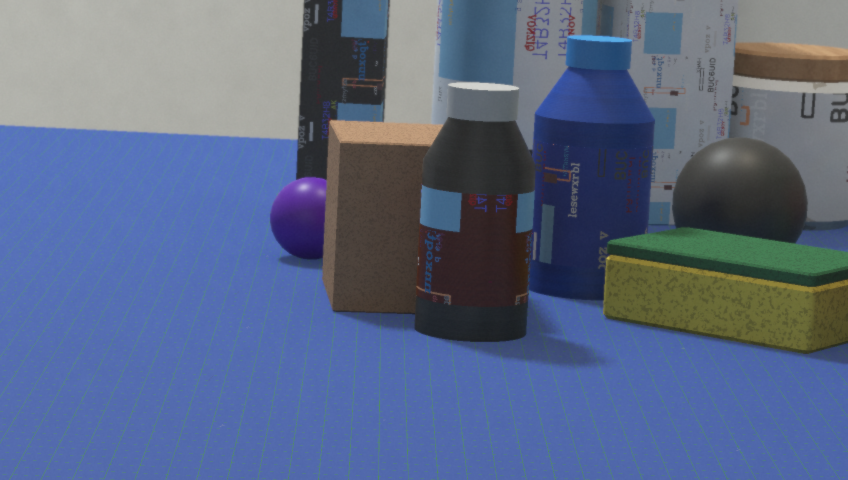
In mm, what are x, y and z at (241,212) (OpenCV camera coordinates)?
(-98, -15, 1453)

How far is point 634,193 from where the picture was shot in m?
1.242

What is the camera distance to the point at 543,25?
1.453m

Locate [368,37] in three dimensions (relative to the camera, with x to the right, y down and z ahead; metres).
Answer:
(-0.029, -0.105, 1.408)

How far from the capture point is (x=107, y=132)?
176.6 centimetres

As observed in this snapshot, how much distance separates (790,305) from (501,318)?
0.122 metres

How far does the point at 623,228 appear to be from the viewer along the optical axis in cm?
124.1

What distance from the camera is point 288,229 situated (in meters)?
1.296

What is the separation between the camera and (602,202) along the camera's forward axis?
1236mm

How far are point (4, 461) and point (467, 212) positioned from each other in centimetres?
29.3

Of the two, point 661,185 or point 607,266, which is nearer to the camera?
point 607,266

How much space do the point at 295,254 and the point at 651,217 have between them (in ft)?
0.842

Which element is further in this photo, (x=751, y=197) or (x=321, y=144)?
(x=321, y=144)

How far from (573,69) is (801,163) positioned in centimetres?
27.4

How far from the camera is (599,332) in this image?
1.166m

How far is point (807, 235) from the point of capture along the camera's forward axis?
1.475 metres
